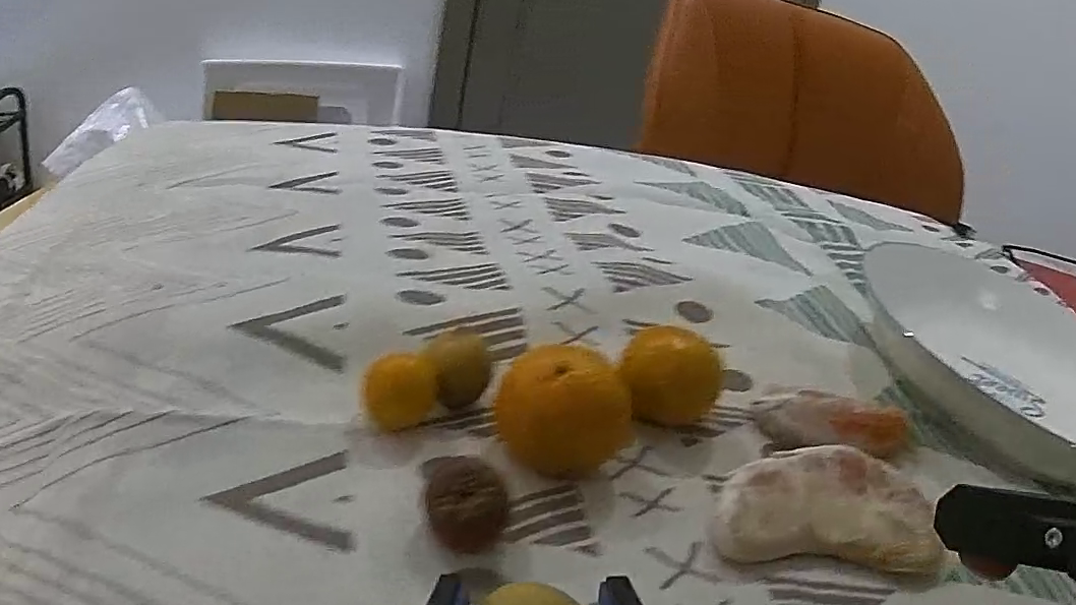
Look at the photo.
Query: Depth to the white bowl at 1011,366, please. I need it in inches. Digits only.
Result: 14.7
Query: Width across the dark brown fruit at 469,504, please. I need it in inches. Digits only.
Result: 0.9
